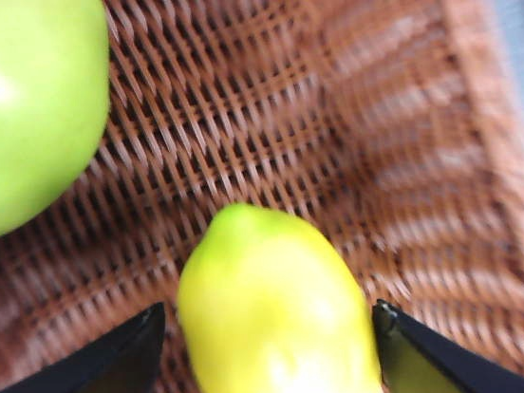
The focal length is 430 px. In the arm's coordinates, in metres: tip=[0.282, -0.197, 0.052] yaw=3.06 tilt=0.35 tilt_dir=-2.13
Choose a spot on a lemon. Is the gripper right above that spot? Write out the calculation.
Lemon: at (277, 332)
Spot straight below the gripper: (269, 315)
Offset right in the image ~ -0.001 m
Offset up in the image ~ 0.001 m
Image right, in the arm's axes = (cos(yaw), sin(yaw)) = (cos(3.06), sin(3.06)) = (-0.997, 0.082)
Image up, in the arm's axes = (-sin(yaw), cos(yaw)) = (-0.082, -0.997)
Move = offset right * image right + offset up * image up = -0.001 * (-0.997, 0.082) + 0.001 * (-0.082, -0.997) = (0.001, -0.001) m
Goal = tip + move = (0.282, -0.197) + (0.001, -0.001) = (0.283, -0.198) m
Length of the move = sqrt(0.001**2 + (-0.001)**2) = 0.001 m
Lined up (within 0.02 m)? 0.001 < 0.02, so yes
